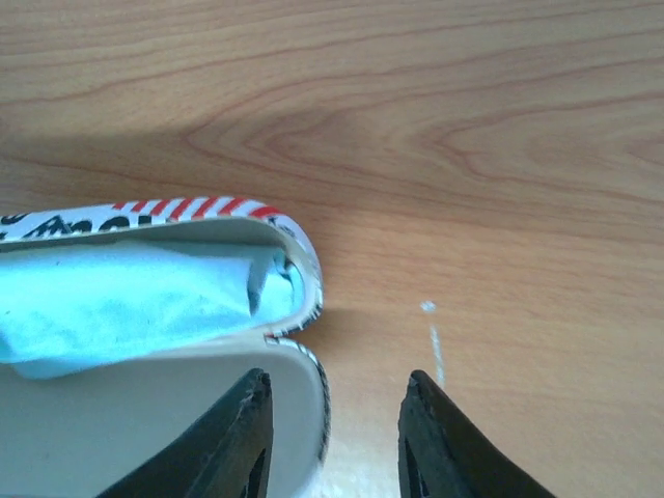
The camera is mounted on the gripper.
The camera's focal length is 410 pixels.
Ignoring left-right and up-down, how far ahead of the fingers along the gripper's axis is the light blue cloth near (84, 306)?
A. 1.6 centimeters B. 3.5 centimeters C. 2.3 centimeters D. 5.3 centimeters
D. 5.3 centimeters
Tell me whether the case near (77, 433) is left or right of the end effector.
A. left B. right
A. left
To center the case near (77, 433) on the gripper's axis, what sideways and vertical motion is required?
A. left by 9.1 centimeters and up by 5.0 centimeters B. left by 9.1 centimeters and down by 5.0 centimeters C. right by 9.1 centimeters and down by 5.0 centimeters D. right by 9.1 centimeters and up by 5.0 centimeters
B. left by 9.1 centimeters and down by 5.0 centimeters
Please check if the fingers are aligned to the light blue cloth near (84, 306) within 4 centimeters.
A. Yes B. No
B. No
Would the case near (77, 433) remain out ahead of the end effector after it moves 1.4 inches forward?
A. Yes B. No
B. No
